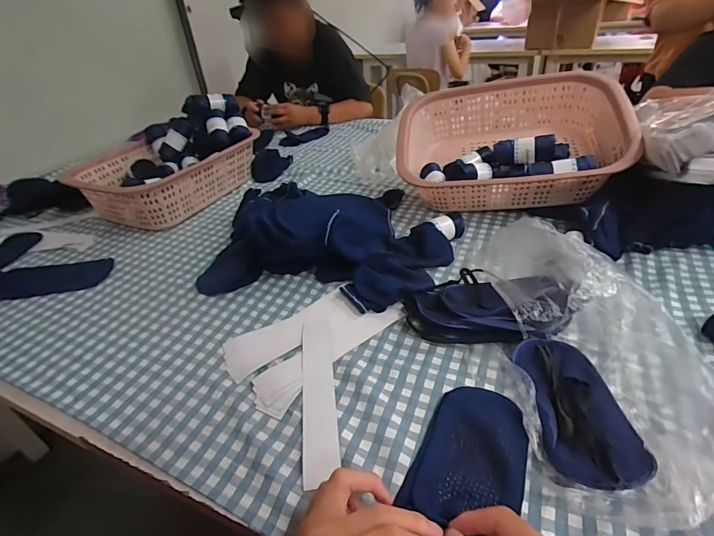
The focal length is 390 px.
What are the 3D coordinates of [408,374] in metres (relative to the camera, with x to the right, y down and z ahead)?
(0.057, 0.119, 0.441)

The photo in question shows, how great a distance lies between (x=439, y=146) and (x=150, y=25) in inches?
45.95

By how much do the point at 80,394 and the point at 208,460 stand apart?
19.4cm

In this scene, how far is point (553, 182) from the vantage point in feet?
2.08

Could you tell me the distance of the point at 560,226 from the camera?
68.6 cm

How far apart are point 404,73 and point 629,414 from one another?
2.28m

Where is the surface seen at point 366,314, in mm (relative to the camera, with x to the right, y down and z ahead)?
(13, 61, 521)

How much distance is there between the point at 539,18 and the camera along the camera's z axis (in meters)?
2.25

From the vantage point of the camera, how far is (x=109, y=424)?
1.363 ft

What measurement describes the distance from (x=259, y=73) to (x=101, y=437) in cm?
128.0

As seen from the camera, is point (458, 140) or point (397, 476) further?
point (458, 140)

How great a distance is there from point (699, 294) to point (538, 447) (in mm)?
351

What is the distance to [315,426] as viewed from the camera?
389mm

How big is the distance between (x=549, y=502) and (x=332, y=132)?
1.10 m

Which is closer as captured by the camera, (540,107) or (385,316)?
(385,316)

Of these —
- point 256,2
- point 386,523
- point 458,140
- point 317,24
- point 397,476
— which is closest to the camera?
point 386,523

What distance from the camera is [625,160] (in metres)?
0.60

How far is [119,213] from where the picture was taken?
0.75 meters

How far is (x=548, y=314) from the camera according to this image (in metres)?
0.44

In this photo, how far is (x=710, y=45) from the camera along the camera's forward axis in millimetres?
1024

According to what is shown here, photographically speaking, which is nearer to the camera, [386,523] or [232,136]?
[386,523]

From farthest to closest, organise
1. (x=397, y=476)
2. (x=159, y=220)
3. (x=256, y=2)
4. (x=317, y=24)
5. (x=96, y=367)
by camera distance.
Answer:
(x=317, y=24) → (x=256, y=2) → (x=159, y=220) → (x=96, y=367) → (x=397, y=476)

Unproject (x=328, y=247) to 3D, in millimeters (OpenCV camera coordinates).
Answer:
(-42, -29, 575)
